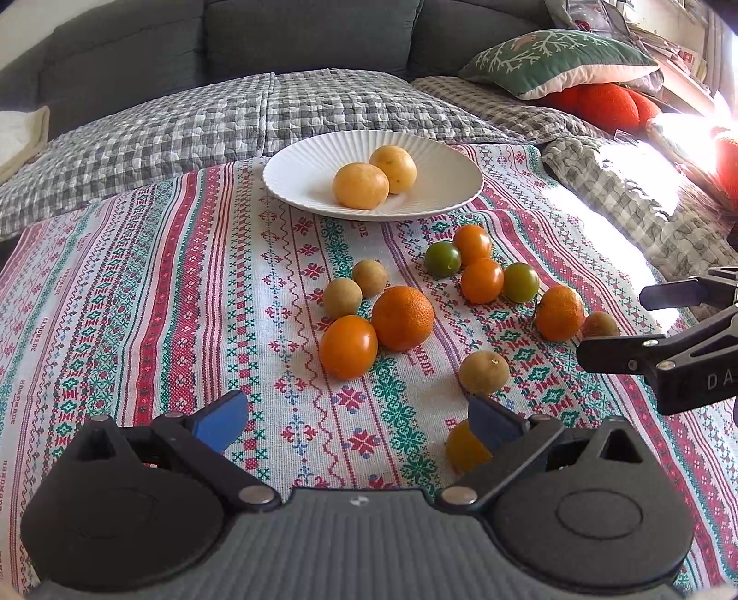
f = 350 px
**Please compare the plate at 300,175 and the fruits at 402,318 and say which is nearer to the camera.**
the fruits

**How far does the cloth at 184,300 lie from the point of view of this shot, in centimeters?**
23.1 cm

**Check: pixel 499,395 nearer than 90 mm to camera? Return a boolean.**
false

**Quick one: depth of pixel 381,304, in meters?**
0.200 m

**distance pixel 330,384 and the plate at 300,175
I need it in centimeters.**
22.8 cm

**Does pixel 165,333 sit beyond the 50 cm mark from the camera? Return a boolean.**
false

